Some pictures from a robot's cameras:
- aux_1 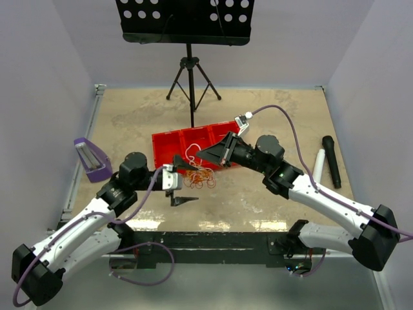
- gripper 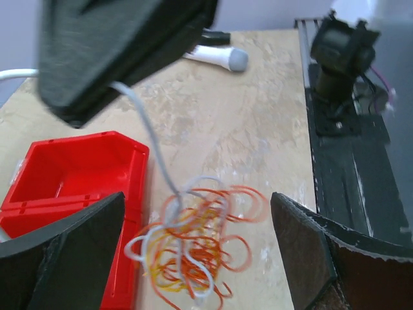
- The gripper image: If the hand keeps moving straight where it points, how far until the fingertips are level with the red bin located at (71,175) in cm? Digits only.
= 19.8
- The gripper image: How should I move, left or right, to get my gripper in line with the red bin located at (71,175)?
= left
